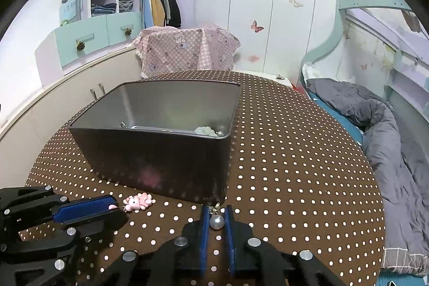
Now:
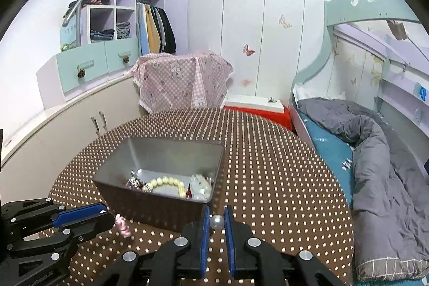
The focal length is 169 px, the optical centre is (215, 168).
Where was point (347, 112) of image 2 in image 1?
[357, 96]
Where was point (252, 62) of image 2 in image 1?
[260, 38]
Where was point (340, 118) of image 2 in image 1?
[351, 101]
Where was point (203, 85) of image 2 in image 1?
[209, 56]
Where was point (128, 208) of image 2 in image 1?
[112, 166]
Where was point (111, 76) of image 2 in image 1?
[112, 49]
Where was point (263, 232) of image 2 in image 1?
[289, 202]
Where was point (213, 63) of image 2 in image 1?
[219, 36]
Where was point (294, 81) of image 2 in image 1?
[303, 60]
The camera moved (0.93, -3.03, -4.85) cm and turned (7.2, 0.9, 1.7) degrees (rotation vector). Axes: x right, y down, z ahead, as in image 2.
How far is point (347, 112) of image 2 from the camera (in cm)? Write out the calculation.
Same point in image 1: (357, 96)
Lens distortion: too large to triangulate
Depth ~ 99.5 cm
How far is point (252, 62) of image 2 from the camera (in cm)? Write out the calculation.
Same point in image 1: (260, 38)
Lens distortion: too large to triangulate
Depth ~ 139.0 cm
